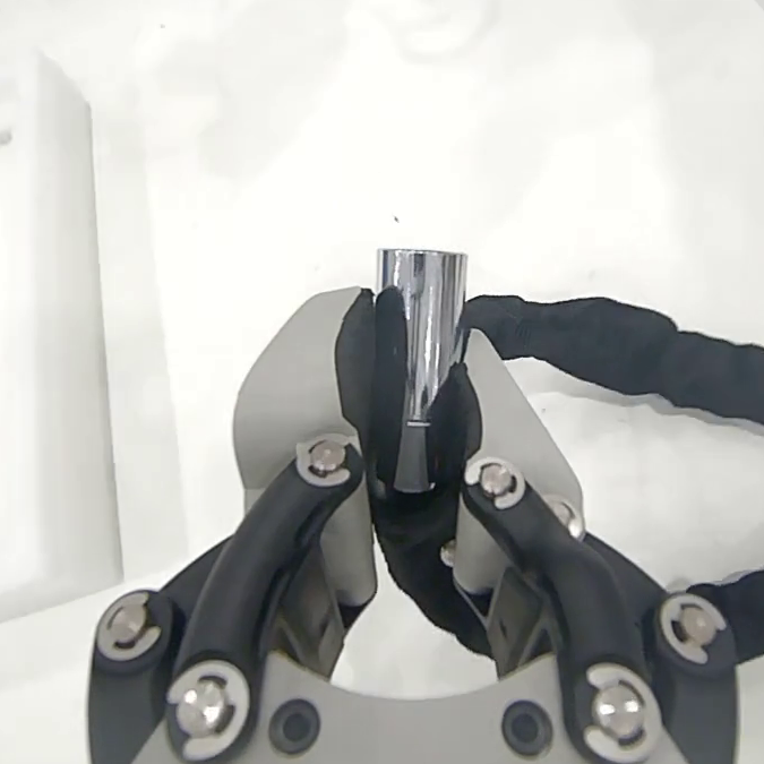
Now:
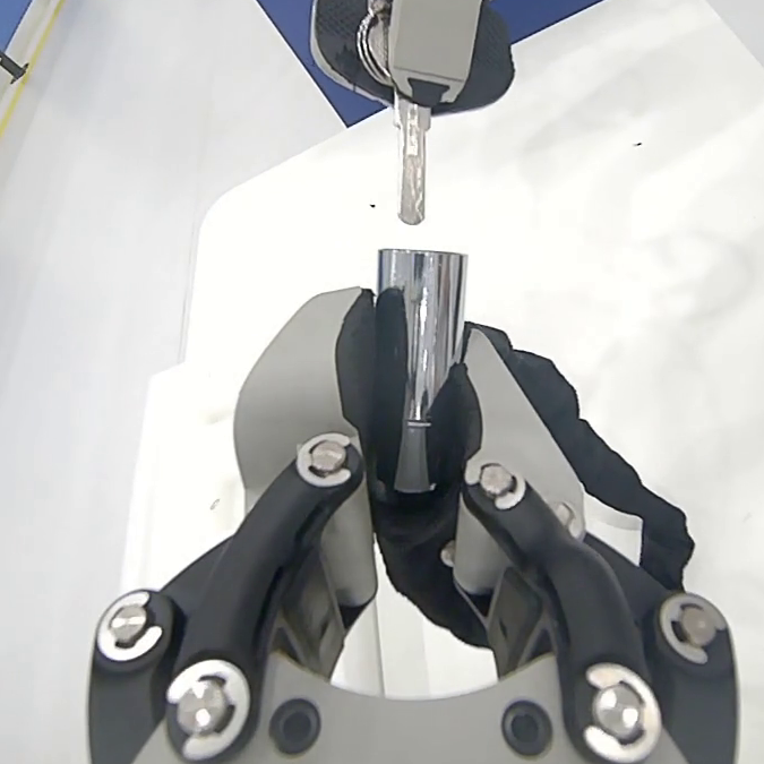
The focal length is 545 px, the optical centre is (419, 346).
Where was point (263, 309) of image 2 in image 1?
out of view
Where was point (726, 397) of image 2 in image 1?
[565, 151]
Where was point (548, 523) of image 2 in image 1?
on the gripper
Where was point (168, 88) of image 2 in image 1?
out of view
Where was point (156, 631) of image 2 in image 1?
on the gripper
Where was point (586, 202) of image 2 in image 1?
out of view
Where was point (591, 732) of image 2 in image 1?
on the gripper
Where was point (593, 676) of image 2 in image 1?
on the gripper
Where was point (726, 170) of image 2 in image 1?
out of view
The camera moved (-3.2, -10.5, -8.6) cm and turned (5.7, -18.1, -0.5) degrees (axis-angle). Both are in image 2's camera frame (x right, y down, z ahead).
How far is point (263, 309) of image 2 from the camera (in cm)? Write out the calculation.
In image 1: out of view, so can't triangulate
Depth by eye ~ 55.8 cm
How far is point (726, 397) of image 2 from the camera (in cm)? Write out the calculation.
In image 1: (565, 151)
Lens distortion: small
With the camera's turn undone = (565, 151) rotated by (-5.7, 18.1, 0.5) degrees = (767, 189)
Disparity in y = 189 - 397 = -208 px
Pixels from centre = 189 - 346 = -157 px
Depth = (focal length * move down - pixels from centre * move ahead) / disparity = (545 * (-10.5) - (-157) * (-8.6)) / (-208) = (-5722.5 - 1350.2) / (-208) = -7072.7 / (-208) = 34.0 cm
